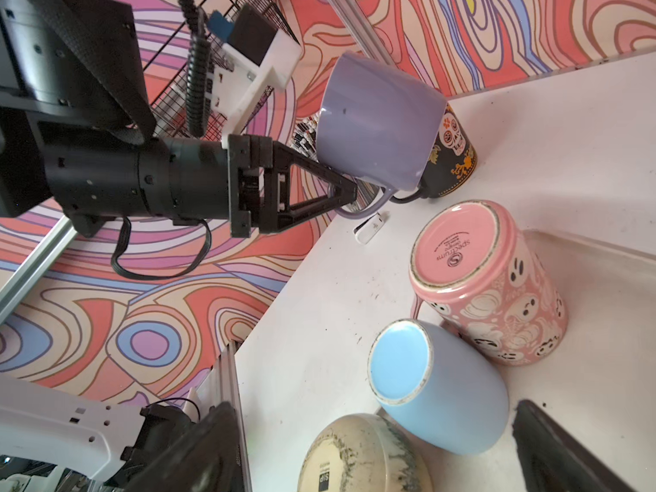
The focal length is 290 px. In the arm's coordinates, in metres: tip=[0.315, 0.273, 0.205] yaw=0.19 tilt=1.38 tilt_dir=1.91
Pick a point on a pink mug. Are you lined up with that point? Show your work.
Pink mug: at (477, 274)
Where the gripper would land if lowered vertically: below the picture
Offset right in the picture ≈ 0.036 m
Offset up in the picture ≈ 0.091 m
Picture right, in the arm's axes = (cos(yaw), sin(yaw)) = (cos(0.19), sin(0.19)) = (0.982, 0.189)
Picture up, in the arm's axes = (-sin(yaw), cos(yaw)) = (-0.189, 0.982)
Move = offset right × picture right + offset up × picture up = 0.036 × (0.982, 0.189) + 0.091 × (-0.189, 0.982) = (0.018, 0.096) m
New position = tip + move = (0.315, 0.273) + (0.018, 0.096) = (0.333, 0.369) m
Distance to move = √(0.018² + 0.096²) = 0.098 m
Lined up (within 0.02 m)? 0.098 ≥ 0.02, so no
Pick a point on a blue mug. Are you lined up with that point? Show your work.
Blue mug: at (440, 389)
Where the gripper would land if lowered vertically: below the picture
Offset right in the picture ≈ -0.018 m
Offset up in the picture ≈ 0.049 m
Picture right, in the arm's axes = (cos(yaw), sin(yaw)) = (cos(0.19), sin(0.19)) = (0.982, 0.189)
Picture up, in the arm's axes = (-sin(yaw), cos(yaw)) = (-0.189, 0.982)
Move = offset right × picture right + offset up × picture up = -0.018 × (0.982, 0.189) + 0.049 × (-0.189, 0.982) = (-0.027, 0.045) m
New position = tip + move = (0.315, 0.273) + (-0.027, 0.045) = (0.288, 0.318) m
Distance to move = √((-0.027)² + 0.045²) = 0.052 m
Lined up (within 0.02 m)? 0.052 ≥ 0.02, so no
